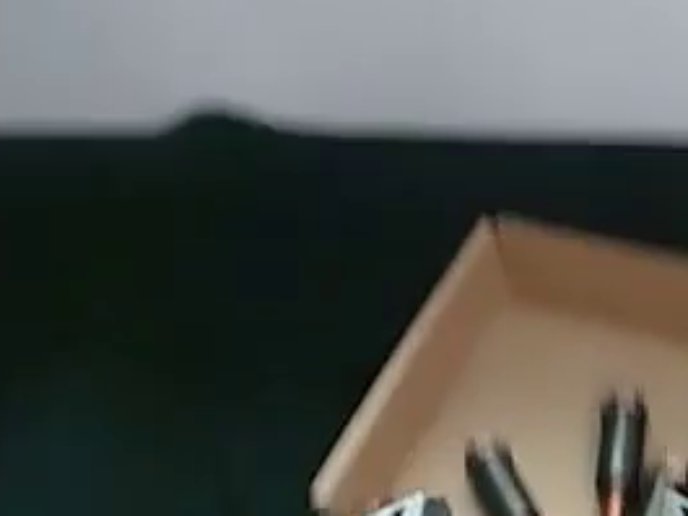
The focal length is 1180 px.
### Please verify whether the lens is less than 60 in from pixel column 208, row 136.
yep

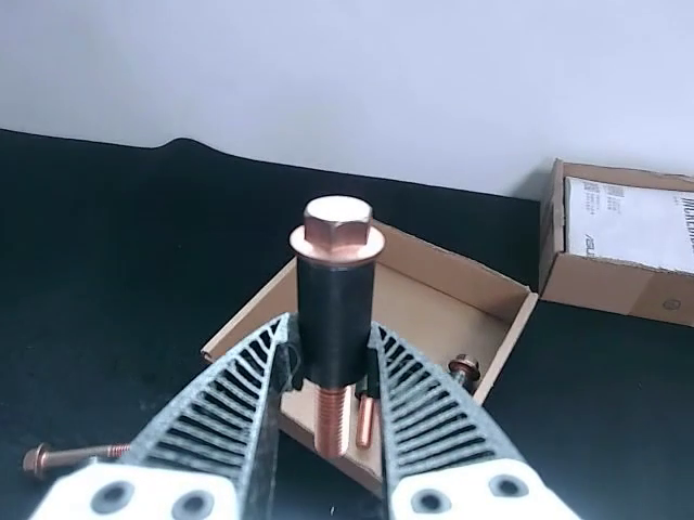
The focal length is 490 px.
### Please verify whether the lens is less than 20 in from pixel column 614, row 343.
yep

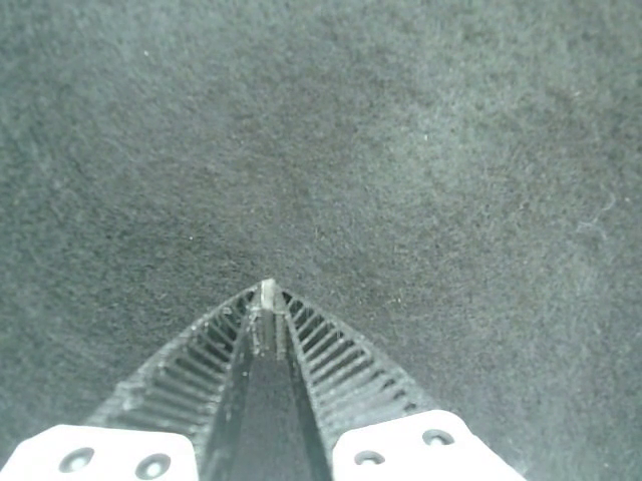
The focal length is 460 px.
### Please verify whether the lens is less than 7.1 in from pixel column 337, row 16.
yep

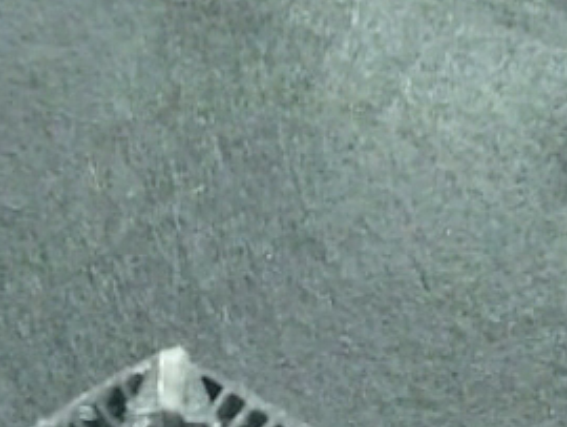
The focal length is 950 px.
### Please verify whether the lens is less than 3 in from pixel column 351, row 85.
nope

